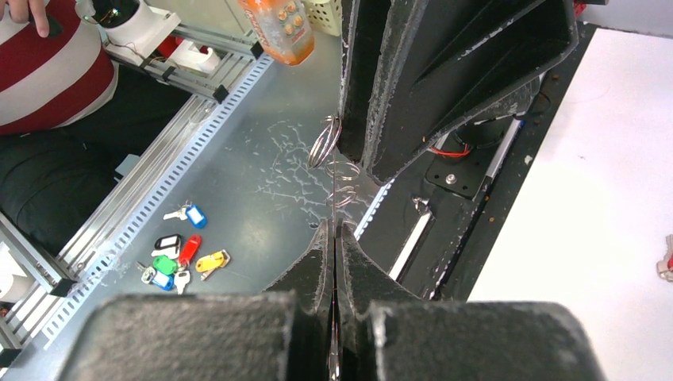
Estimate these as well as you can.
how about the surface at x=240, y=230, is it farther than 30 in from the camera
no
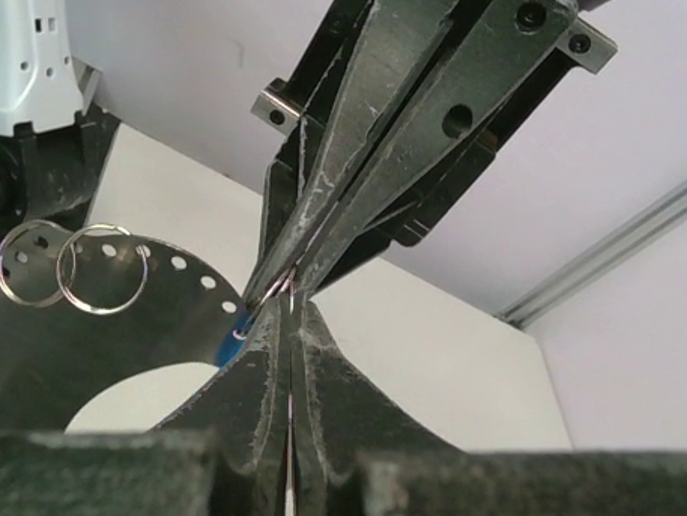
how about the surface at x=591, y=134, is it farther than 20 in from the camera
yes
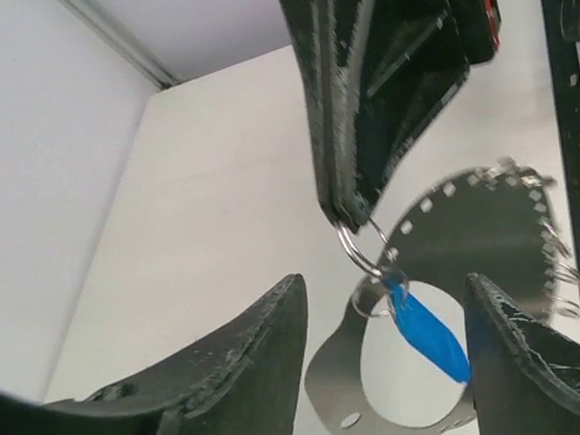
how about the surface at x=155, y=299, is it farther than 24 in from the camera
yes
